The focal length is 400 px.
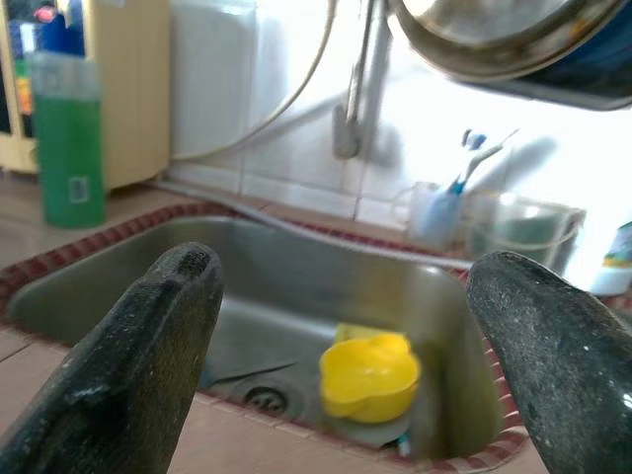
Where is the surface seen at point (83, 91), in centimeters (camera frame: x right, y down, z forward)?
(-23.5, -14.3, 39.2)

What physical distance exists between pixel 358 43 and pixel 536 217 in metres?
0.308

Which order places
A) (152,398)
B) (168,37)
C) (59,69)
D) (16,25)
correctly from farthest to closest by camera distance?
(168,37) > (16,25) > (59,69) > (152,398)

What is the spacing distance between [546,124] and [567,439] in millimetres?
545

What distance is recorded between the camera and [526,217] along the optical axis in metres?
0.445

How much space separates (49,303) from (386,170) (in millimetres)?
439

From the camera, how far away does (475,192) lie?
0.486 m

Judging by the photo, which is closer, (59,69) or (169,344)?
(169,344)

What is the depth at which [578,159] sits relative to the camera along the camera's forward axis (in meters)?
0.518

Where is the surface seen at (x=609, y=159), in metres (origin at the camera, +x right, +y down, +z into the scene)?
(0.327, -0.085, 0.444)

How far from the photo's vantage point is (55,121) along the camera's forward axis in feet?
1.268

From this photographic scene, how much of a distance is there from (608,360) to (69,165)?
464 millimetres

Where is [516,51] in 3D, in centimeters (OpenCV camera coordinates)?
(22.3, -20.6, 44.4)

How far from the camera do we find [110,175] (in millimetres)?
495

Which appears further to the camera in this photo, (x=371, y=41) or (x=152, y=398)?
(x=371, y=41)

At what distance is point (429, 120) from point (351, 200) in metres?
0.160

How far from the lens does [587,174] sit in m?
0.470

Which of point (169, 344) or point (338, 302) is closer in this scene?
point (169, 344)

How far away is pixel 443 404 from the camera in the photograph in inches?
17.13

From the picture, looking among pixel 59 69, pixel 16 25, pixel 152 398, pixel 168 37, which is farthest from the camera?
pixel 168 37

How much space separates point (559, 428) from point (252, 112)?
1.948 ft

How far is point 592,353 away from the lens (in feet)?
0.207

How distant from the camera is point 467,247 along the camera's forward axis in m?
0.494
